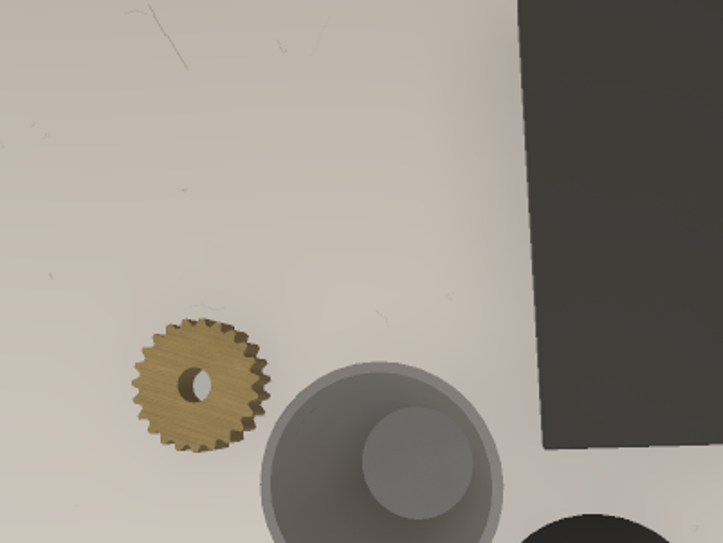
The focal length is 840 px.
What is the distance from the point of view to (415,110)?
33.3 centimetres

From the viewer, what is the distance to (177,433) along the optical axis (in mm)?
316

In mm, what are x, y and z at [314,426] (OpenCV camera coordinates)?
(-14, 48, 255)

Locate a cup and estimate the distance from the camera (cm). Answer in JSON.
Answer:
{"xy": [381, 486], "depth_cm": 31.0}

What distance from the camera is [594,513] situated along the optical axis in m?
0.30

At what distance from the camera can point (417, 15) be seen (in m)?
0.34

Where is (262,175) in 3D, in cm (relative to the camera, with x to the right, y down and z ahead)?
(-4.0, -3.8, 34.2)

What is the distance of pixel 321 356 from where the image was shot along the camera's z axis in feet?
1.07

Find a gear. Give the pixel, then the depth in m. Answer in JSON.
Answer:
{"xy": [177, 392], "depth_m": 0.318}

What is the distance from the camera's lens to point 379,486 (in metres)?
0.31

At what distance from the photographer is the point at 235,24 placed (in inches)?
13.93

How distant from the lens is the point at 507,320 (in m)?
0.31
